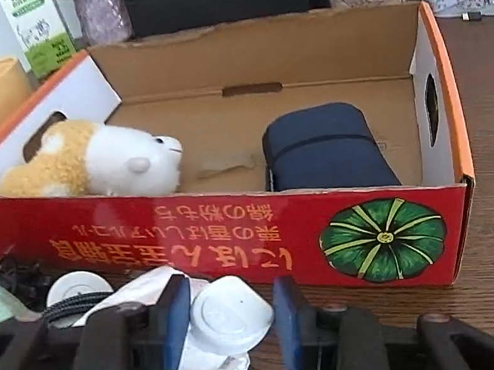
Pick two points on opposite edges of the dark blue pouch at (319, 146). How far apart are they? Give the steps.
Actual size ~ 7.3 cm
Edges: (263, 149), (376, 143)
Size in the image = sqrt((376 - 263)**2 + (149 - 143)**2) = 113 px
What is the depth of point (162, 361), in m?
0.09
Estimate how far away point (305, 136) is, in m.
0.29
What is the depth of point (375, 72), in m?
0.39
